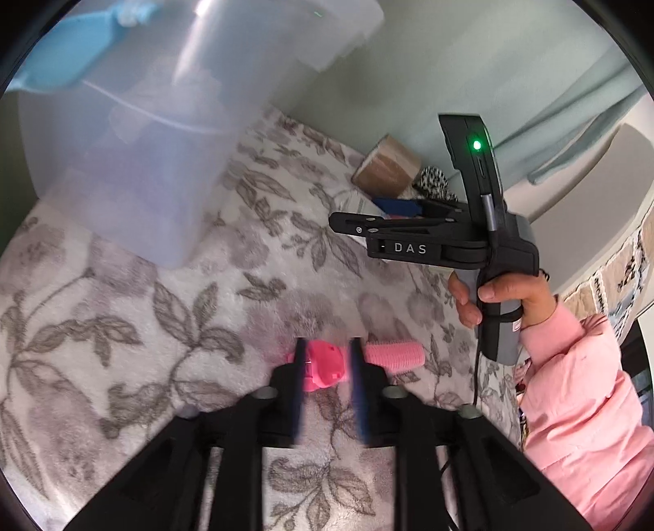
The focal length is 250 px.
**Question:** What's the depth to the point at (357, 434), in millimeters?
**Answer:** 145 mm.

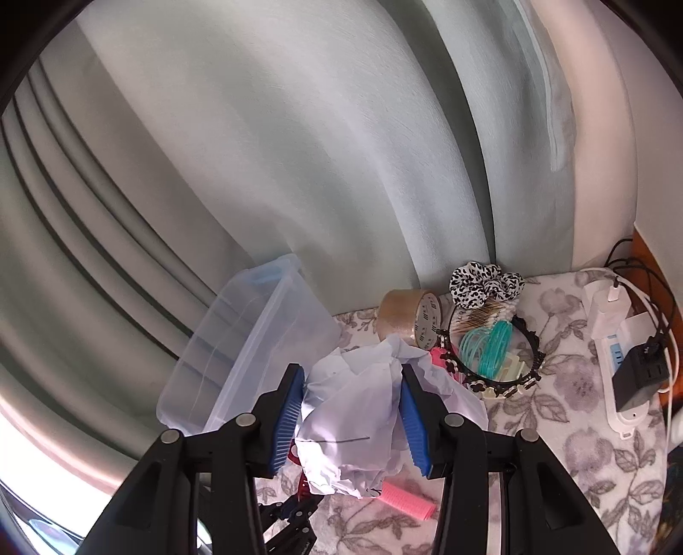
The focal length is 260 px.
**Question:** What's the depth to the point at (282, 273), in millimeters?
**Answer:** 411 mm.

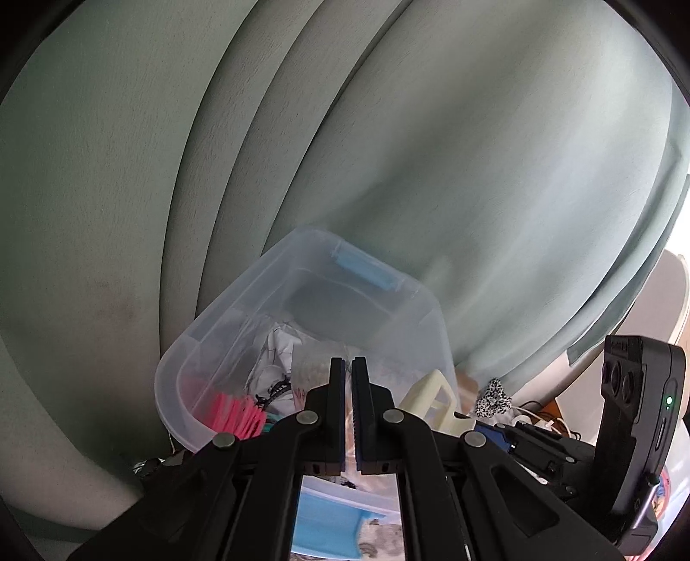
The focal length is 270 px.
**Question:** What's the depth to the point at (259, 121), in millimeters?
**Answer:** 188 mm.

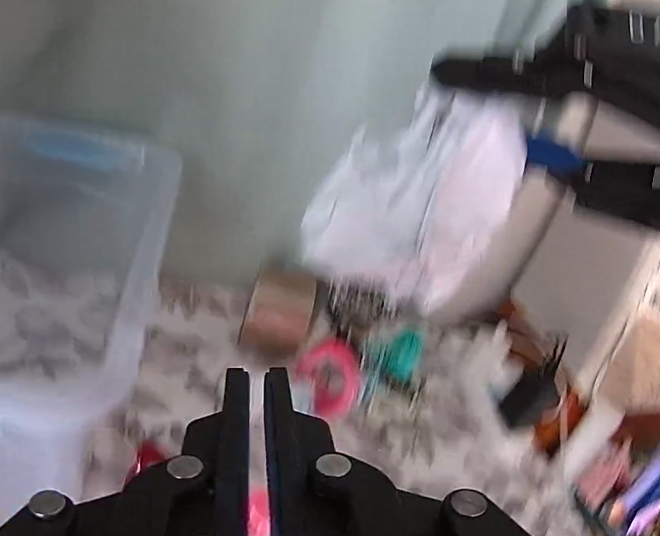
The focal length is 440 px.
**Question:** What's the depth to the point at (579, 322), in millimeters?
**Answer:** 456 mm.

